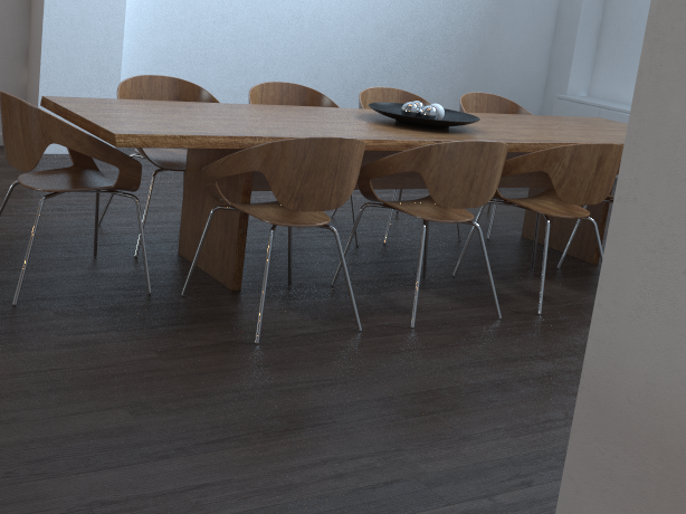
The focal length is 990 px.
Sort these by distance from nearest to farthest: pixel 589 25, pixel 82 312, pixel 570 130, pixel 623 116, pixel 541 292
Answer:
1. pixel 82 312
2. pixel 541 292
3. pixel 570 130
4. pixel 623 116
5. pixel 589 25

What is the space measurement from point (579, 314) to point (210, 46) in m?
4.15

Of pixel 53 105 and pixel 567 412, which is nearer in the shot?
pixel 567 412

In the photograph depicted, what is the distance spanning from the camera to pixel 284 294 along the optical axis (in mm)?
4587

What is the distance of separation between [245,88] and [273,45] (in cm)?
43

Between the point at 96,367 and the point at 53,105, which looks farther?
the point at 53,105

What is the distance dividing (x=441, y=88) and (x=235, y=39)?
223cm

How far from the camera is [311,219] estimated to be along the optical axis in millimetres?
4163

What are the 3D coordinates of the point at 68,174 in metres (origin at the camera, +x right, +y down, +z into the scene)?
(-1.23, -0.37, 4.38)

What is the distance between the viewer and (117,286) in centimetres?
439

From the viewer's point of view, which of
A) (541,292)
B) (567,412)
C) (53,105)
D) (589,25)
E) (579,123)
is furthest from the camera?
(589,25)

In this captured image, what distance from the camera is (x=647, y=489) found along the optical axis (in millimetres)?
1789

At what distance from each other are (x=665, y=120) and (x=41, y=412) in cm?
218

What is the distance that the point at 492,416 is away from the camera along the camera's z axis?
3.56 meters

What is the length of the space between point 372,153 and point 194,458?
2.48 metres

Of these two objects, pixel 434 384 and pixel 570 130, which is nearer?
pixel 434 384

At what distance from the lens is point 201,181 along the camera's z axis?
4.75 m

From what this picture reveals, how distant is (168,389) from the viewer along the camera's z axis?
341 cm

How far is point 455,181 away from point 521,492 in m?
1.64

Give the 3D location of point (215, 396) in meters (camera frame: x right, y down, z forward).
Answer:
(-0.44, 0.48, 3.41)

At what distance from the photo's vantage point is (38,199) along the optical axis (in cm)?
571

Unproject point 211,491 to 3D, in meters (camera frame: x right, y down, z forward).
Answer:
(-0.37, 0.65, 2.80)

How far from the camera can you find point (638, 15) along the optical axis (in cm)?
931
